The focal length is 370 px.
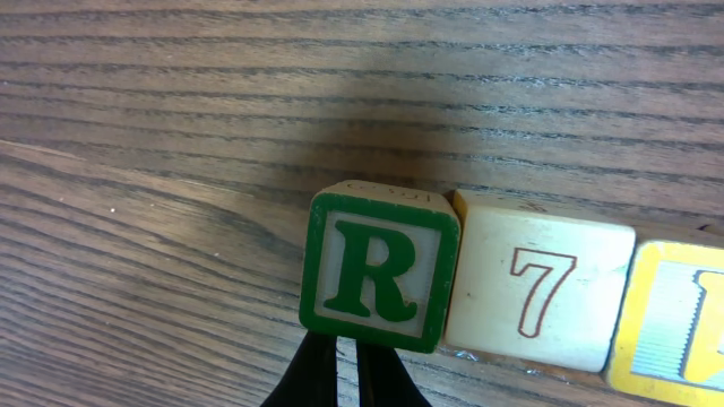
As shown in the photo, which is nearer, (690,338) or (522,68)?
(690,338)

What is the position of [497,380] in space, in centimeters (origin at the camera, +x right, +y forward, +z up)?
(3.9, 10.4, -5.1)

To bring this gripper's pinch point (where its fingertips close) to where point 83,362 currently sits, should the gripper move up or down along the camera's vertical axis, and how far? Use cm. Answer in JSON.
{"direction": "down", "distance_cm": 2.1}

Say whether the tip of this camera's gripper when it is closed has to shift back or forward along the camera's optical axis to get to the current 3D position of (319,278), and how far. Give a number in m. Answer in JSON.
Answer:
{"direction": "back", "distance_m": 0.019}

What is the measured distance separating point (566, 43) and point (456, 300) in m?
0.069

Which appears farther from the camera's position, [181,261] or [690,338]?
[181,261]

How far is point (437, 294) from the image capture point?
7.2 centimetres

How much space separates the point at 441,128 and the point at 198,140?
0.232ft

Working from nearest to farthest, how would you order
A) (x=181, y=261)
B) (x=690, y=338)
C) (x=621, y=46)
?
1. (x=690, y=338)
2. (x=621, y=46)
3. (x=181, y=261)

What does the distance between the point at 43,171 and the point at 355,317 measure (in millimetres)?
116

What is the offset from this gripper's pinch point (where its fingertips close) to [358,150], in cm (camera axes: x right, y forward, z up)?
(0.0, 0.7, 4.9)

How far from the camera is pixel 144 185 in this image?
0.373 feet

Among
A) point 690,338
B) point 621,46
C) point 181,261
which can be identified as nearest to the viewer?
point 690,338

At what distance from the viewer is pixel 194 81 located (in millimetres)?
107

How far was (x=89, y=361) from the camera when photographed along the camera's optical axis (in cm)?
12.6

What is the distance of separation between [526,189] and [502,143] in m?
0.014

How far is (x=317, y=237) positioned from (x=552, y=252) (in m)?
0.045

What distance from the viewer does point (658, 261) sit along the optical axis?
66 millimetres

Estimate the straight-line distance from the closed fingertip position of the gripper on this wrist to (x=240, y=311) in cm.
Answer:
4.1

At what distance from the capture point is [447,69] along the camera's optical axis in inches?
3.75

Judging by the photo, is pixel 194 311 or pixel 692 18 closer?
pixel 692 18

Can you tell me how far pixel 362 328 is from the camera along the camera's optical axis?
0.076m

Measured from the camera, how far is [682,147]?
89 millimetres

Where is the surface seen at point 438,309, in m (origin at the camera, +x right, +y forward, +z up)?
(0.016, 0.073, -0.021)

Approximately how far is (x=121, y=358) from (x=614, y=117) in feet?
0.544

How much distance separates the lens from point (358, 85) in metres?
0.099

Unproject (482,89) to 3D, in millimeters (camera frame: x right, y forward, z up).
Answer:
(32, 95, 29)
